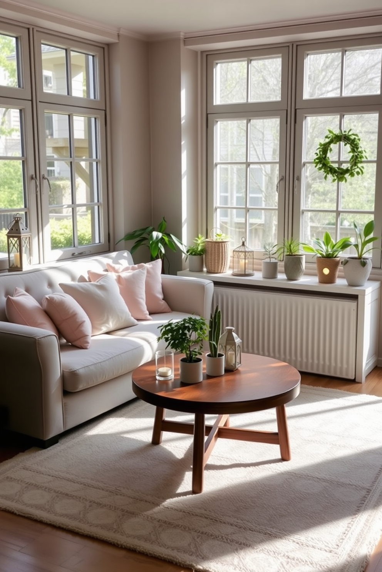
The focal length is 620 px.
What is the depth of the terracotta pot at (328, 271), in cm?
452.0
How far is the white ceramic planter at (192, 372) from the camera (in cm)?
305.1
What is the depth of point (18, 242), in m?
4.152
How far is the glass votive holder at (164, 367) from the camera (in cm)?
314.8
